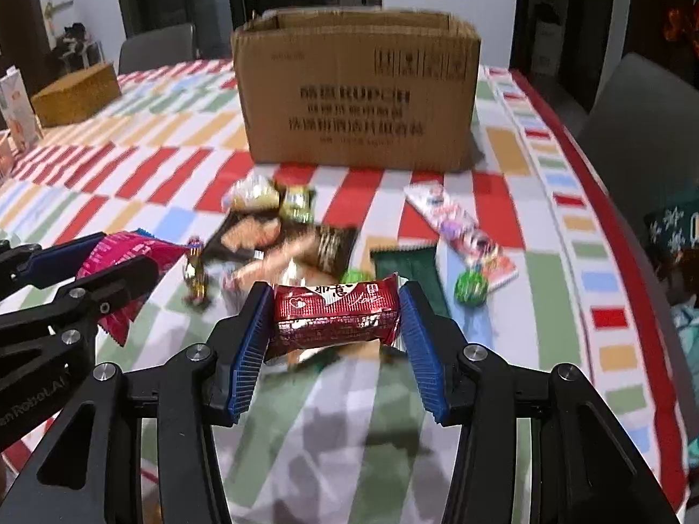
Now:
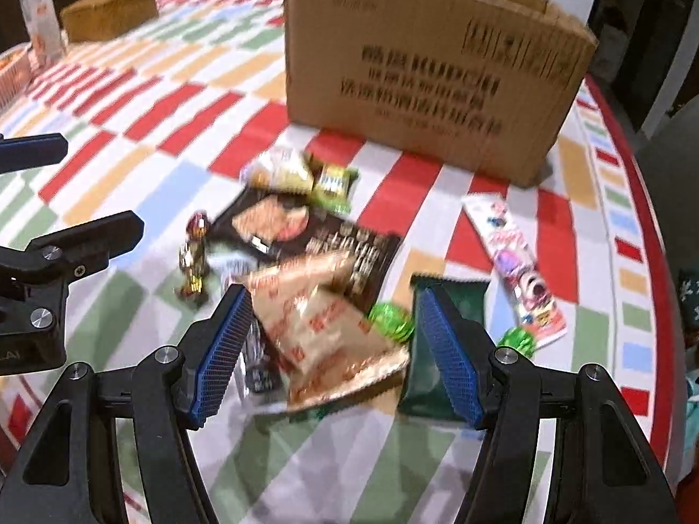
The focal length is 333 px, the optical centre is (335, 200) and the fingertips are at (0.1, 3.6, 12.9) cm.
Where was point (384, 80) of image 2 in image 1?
[321, 112]
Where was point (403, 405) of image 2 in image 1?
[385, 350]
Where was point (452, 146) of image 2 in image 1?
[387, 152]
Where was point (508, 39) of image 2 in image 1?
[407, 56]
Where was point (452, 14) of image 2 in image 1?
[361, 48]
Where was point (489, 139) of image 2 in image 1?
[415, 139]
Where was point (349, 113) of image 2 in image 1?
[300, 144]
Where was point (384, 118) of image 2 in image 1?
[328, 142]
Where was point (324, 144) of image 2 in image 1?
[285, 173]
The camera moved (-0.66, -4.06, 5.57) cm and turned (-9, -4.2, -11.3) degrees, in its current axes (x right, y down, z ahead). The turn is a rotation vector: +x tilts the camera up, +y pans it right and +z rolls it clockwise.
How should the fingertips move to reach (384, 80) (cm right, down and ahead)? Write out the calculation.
Match in image 1: (321, 112)
Lens distortion: too large to triangulate
Depth ≈ 24.1 cm
Right of the camera ≈ 3.7 cm
Down from the camera ≈ -9.1 cm
From the fingertips = (right, down, depth) - fingertips = (3.7, -9.1, 24.1) - (0.1, 3.6, 12.9) = (3.6, -12.7, 11.2) cm
Between the fingers? no
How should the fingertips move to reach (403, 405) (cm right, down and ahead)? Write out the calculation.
Match in image 1: (385, 350)
Lens distortion: too large to triangulate
Depth ≈ 14.8 cm
Right of the camera ≈ 3.6 cm
Down from the camera ≈ 10.8 cm
From the fingertips = (right, down, depth) - fingertips = (3.6, 10.8, 14.8) - (0.1, 3.6, 12.9) = (3.5, 7.2, 1.9) cm
Between the fingers? no
